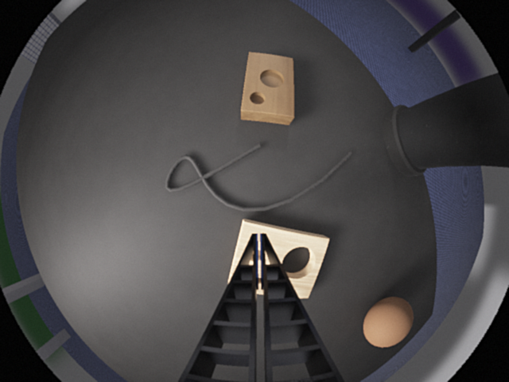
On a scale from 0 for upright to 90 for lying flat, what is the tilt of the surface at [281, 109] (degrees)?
90
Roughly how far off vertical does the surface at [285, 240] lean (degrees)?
90
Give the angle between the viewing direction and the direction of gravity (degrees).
4
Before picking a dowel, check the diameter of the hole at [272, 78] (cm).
2
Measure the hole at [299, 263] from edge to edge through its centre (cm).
3
